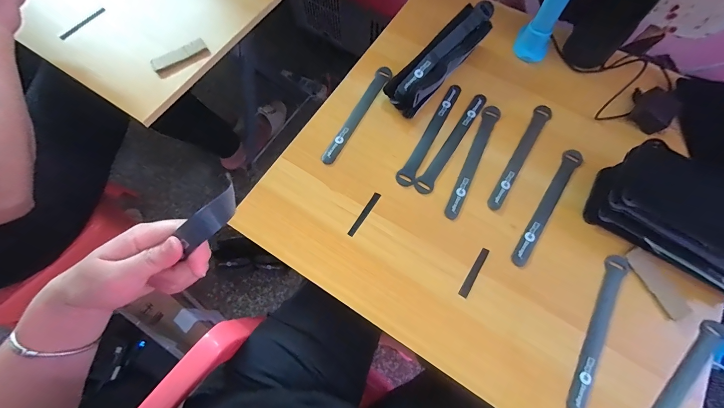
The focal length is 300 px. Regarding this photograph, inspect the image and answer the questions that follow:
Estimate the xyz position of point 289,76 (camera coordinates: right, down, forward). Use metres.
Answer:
(-0.285, -0.505, 1.204)

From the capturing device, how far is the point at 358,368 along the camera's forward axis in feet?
1.51

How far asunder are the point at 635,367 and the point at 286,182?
19.59 inches

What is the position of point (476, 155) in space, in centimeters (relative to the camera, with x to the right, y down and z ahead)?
(17.4, -7.4, 46.1)

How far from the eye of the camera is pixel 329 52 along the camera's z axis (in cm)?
118.7

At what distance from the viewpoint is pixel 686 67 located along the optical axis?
57.1 cm

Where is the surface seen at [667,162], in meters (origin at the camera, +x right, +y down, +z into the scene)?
(0.583, -0.079, 0.582)

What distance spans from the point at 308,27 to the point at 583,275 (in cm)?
115.5

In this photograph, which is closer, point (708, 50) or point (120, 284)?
point (120, 284)

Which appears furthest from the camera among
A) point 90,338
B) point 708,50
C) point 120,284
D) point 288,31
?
point 288,31

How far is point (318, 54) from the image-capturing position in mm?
1187

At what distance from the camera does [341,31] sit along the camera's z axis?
1.15 metres

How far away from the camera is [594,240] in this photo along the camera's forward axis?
1.351 ft

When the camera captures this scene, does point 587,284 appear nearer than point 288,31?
Yes

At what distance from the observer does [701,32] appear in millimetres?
523

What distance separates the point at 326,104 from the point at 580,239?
0.42 meters

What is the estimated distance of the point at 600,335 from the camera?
0.37 metres

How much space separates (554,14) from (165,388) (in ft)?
2.55

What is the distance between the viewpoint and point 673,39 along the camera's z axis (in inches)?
22.35

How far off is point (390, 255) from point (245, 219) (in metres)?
0.21

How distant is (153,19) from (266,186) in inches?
19.08

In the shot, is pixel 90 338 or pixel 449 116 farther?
pixel 449 116

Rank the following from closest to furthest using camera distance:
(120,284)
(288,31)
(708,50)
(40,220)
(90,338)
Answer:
1. (120,284)
2. (90,338)
3. (708,50)
4. (40,220)
5. (288,31)
